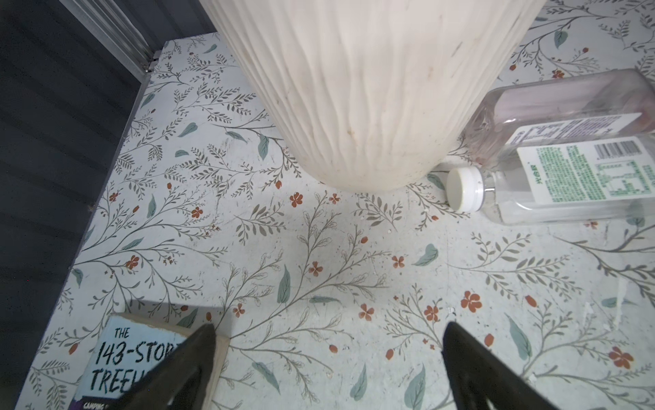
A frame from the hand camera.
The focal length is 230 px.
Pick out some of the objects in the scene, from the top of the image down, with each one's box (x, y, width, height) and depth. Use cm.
white ribbed pot: [201, 0, 343, 192]; 13.0 cm
clear plastic bottle: [464, 69, 191, 99]; 20.4 cm
clear plastic bottle: [446, 135, 209, 90]; 19.7 cm
blue book: [69, 314, 160, 96]; 21.5 cm

